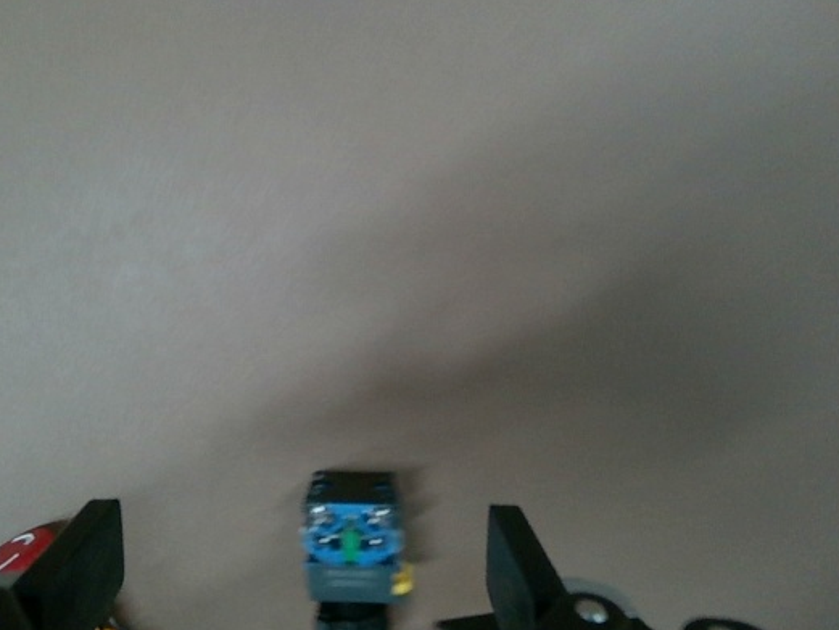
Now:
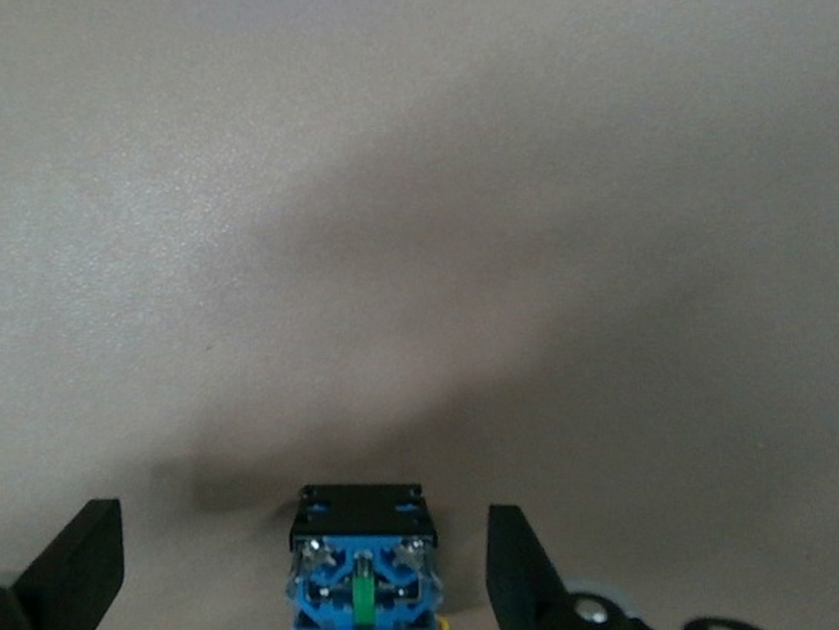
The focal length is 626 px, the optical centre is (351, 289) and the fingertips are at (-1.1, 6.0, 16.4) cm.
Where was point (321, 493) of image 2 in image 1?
[326, 476]
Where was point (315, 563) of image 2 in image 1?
[319, 521]
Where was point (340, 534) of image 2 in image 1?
[336, 502]
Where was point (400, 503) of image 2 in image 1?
[377, 484]
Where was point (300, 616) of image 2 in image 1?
[308, 555]
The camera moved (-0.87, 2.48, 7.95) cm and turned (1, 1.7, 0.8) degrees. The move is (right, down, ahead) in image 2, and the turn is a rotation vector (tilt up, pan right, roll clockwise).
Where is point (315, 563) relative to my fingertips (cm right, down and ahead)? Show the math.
Match in image 1: (319, 521)
Lens distortion: small, but there's too little parallax to triangulate reliably
Depth by eye: about 14.4 cm
Right of the camera = (x - centre x) * depth / focal length = (315 - 351) * 14.4 / 626 = -0.8 cm
Down from the camera = (y - centre y) * depth / focal length = (563 - 289) * 14.4 / 626 = 6.3 cm
Offset = (right, down, depth) - fingertips = (-0.8, 6.3, 14.4) - (-1.1, 6.0, 16.4) = (0.3, 0.3, -2.0) cm
If I closed now, would that point be between the fingertips? yes
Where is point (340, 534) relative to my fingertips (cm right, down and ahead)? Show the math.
Match in image 1: (336, 502)
Lens distortion: small
Corrected for the turn = (336, 502) rotated by (-1, -1.7, -0.8) degrees = (320, 515)
Disparity in x = 320 - 340 = -20 px
Pixels from centre = 320 - 351 = -31 px
Depth = (focal length * move right - pixels from centre * move ahead) / disparity = (626 * (-0.87) - (-31) * 7.95) / (-20) = (-544.62 - (-246.45)) / (-20) = -298.17 / (-20) = 14.9 cm
Right of the camera = (x - centre x) * depth / focal length = (340 - 351) * 14.9 / 626 = -0.3 cm
Down from the camera = (y - centre y) * depth / focal length = (534 - 289) * 14.9 / 626 = 5.8 cm
Offset = (right, down, depth) - fingertips = (-0.3, 5.8, 14.9) - (-1.1, 6.0, 16.4) = (0.8, -0.2, -1.5) cm
If I closed now, would that point be between the fingertips? yes
